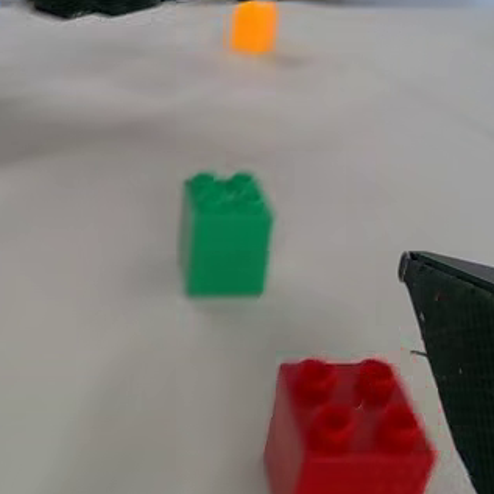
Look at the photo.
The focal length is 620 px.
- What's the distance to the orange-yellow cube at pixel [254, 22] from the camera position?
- 56.3 centimetres
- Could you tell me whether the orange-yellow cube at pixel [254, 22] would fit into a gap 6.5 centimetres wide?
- Yes
